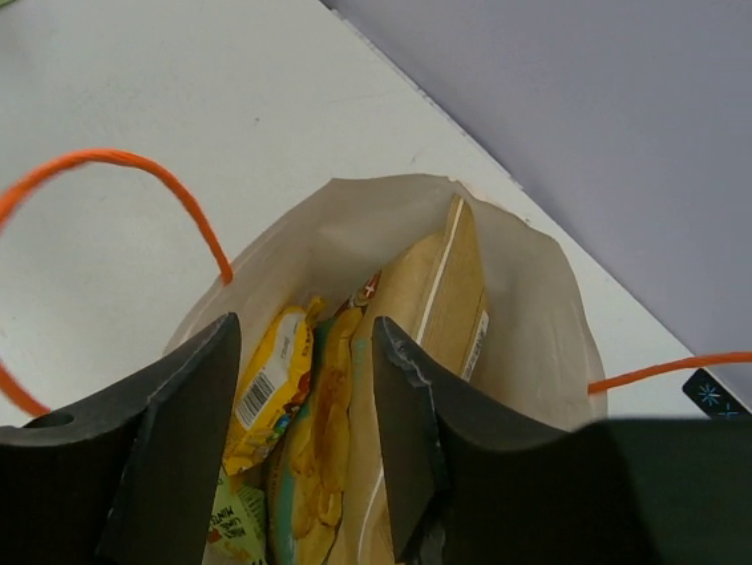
**I wonder which is closer to the gripper fingertips, the tan-gold chip bag seen at x=440, y=290 or the yellow packet seen at x=274, y=376. Reply in plain English.**
My pick is the tan-gold chip bag.

**Give the distance from the end effector fingertips to the green packet seen at x=234, y=516. Use mm. Reply in plain English.**
I estimate 228 mm.

